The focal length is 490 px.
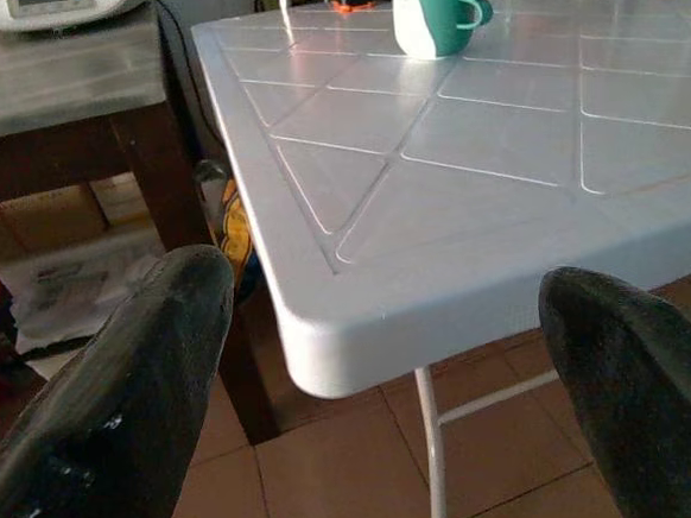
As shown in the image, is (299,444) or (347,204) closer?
(347,204)

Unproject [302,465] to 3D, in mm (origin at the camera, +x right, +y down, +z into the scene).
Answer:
(-81, 385, 906)

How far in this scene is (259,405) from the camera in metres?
0.883

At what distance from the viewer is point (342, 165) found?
0.968 feet

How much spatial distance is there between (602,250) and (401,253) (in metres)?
0.088

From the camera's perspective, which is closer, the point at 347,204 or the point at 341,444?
the point at 347,204

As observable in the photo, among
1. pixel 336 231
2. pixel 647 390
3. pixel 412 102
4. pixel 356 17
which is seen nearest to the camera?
pixel 647 390

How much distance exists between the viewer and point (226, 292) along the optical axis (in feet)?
0.319

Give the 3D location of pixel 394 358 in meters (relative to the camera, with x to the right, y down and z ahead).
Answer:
(0.020, 0.041, 0.199)

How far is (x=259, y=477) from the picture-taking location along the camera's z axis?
898mm

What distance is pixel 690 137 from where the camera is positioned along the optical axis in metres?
0.281

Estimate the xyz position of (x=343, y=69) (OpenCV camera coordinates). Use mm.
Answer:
(-2, -180, 453)

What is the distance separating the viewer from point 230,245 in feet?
3.188

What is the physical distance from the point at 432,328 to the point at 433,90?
0.249m

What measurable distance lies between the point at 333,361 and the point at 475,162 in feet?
0.511

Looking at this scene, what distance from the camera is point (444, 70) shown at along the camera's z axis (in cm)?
41.8

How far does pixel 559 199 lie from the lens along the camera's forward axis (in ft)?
0.792

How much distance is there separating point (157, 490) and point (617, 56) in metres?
0.478

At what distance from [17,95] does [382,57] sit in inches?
15.18

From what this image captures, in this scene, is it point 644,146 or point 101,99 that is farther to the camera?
point 101,99

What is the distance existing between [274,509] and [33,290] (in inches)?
25.13

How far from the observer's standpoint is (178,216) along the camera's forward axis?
597 mm

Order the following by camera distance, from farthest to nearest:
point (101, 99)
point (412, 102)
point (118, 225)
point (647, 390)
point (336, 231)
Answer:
point (118, 225)
point (101, 99)
point (412, 102)
point (336, 231)
point (647, 390)
